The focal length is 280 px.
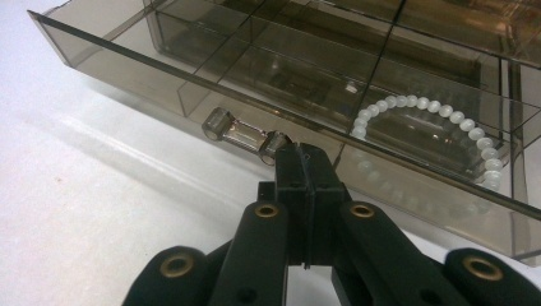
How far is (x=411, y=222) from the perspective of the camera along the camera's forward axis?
144 mm

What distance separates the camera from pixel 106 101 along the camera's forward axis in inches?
6.94

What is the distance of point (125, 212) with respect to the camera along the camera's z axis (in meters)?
0.135

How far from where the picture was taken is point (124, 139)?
16.0cm

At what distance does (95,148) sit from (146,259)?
0.240ft

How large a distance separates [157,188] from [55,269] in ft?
0.173

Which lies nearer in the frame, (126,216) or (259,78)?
(126,216)

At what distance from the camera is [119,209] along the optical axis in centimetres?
13.5

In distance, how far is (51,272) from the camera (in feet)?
0.383

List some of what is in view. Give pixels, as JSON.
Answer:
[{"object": "white bead bracelet", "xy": [433, 109]}]

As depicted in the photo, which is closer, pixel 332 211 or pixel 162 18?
pixel 332 211

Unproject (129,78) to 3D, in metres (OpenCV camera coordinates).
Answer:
(-0.065, -0.034, 0.127)

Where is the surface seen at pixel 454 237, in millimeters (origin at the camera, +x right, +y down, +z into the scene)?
(94, 44, 141)

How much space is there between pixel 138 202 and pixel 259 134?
0.076m

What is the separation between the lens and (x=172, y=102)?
125 millimetres

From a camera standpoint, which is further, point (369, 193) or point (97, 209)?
point (97, 209)

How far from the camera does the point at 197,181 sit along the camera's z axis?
0.485 feet

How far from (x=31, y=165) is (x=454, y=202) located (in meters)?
0.197
